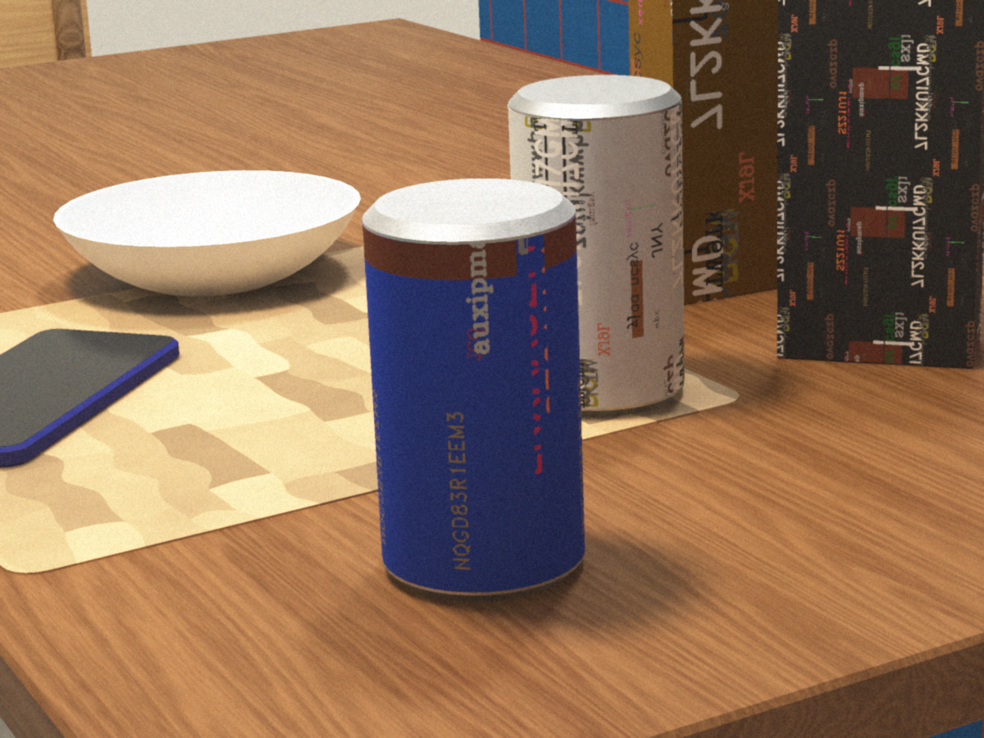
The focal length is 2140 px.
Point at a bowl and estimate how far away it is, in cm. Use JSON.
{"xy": [205, 221], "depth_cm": 108.2}
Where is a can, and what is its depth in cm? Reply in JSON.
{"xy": [476, 386], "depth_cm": 64.4}
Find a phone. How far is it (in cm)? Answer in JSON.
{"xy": [69, 383], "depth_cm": 86.4}
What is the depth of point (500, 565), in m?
0.663
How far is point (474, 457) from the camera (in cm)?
65.1
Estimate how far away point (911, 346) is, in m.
0.868
